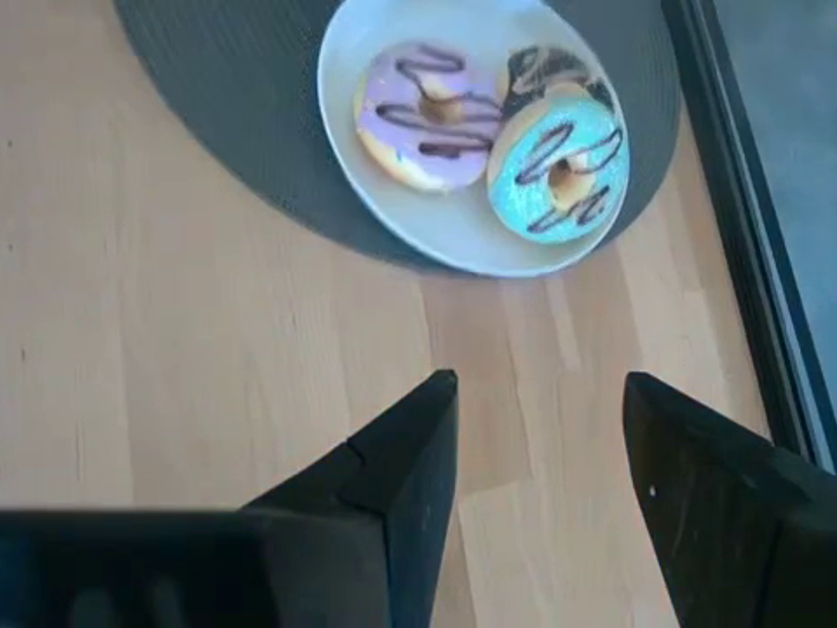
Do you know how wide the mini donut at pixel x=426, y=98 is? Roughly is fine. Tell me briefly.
Just about 73 millimetres.
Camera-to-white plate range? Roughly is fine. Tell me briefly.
314 millimetres.
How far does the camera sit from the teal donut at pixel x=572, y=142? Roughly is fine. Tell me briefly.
Looks like 300 millimetres.
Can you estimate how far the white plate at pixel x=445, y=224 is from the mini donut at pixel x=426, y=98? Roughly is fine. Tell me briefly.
Estimated: 67 millimetres.
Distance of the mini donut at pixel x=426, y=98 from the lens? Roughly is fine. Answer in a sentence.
The mini donut at pixel x=426, y=98 sits about 301 millimetres away.
